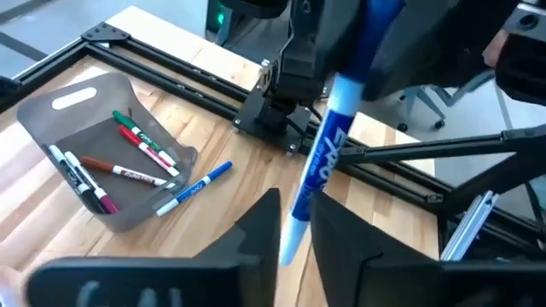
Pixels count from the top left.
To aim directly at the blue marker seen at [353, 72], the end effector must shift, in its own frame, up.
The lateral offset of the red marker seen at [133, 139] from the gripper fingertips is 0.227 m to the left.
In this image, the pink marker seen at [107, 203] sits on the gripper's left.
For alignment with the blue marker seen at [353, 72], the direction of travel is right.
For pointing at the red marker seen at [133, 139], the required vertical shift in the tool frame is down.
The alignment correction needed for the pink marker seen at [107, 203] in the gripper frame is 0.231 m to the left and 0.125 m down.
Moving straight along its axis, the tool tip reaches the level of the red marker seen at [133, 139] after 0.306 m.
